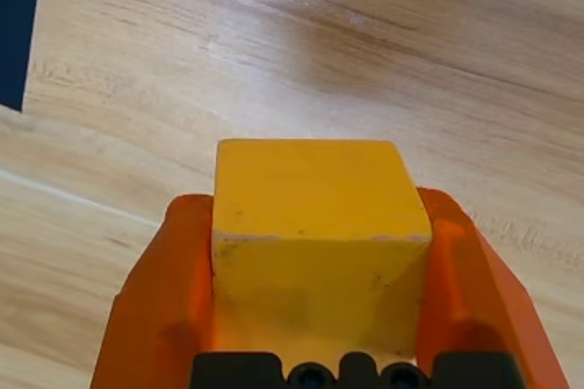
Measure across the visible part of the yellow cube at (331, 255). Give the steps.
Real size ≈ 4.0 cm
Edges: (213, 255), (426, 255)
Size in the image = 426 − 213 = 213 px
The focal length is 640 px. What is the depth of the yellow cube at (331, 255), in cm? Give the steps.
Depth = focal length × real size ÷ size in the image = 640 × 4.0 ÷ 213 = 12.0 cm
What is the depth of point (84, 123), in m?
0.237
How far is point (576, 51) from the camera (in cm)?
20.3
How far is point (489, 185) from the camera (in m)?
0.228
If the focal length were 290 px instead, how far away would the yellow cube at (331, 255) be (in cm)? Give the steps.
Depth = focal length × real size ÷ size in the image = 290 × 4.0 ÷ 213 = 5.4 cm
